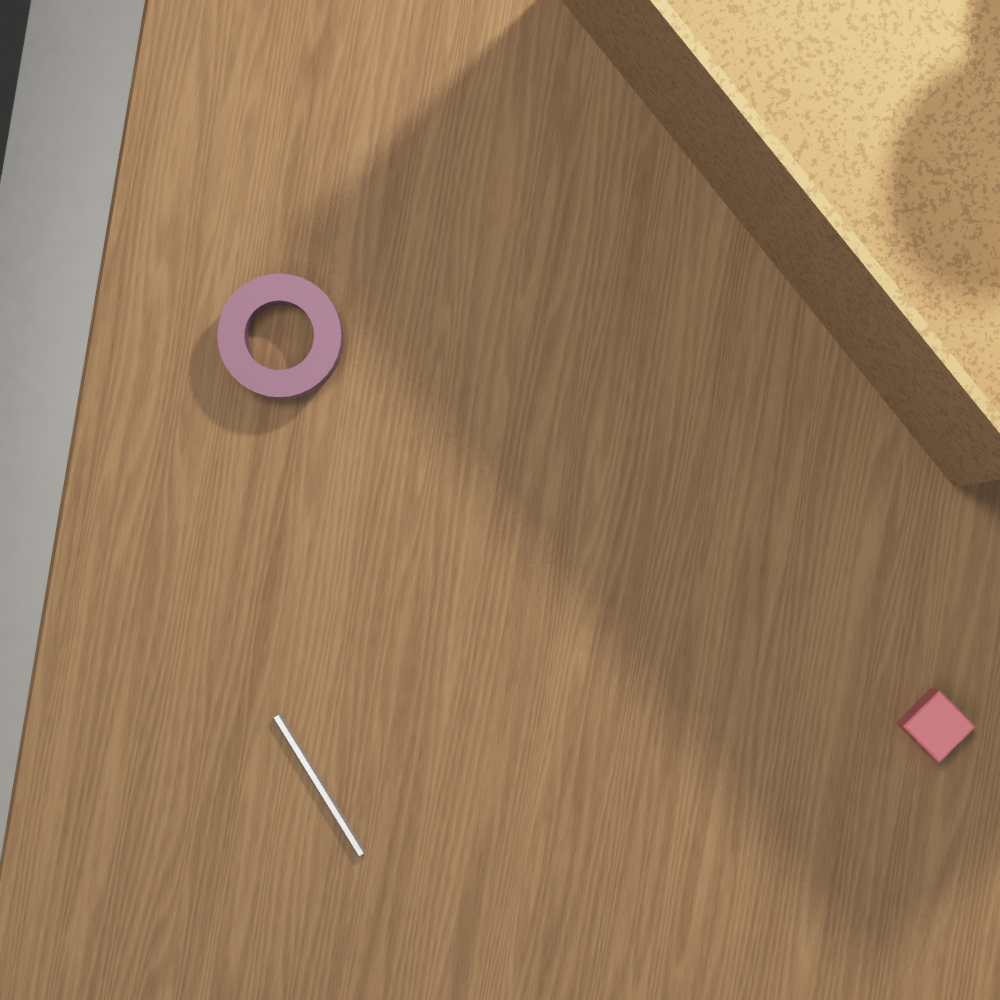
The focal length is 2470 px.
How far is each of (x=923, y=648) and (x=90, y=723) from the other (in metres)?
0.39

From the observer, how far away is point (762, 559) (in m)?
1.15

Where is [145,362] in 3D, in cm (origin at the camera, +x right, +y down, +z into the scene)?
(-16.5, -6.4, 114.9)

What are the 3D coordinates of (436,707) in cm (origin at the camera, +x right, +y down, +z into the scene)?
(-2.9, 9.6, 114.5)

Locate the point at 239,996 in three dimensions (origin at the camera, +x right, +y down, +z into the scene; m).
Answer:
(-0.121, 0.230, 1.142)

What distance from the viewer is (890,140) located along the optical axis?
114.9cm

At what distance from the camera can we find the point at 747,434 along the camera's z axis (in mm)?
1148

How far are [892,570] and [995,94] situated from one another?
22.7 centimetres

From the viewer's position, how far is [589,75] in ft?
3.78

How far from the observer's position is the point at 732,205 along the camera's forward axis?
3.734 ft

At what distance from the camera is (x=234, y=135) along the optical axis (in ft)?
3.78

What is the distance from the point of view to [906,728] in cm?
112.2

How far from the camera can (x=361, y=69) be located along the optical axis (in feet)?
3.78

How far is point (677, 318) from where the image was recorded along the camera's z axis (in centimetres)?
114.9

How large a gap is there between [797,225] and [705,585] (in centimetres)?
19.1

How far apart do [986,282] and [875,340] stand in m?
0.11

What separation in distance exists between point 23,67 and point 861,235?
3.695ft

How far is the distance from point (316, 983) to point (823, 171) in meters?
0.44
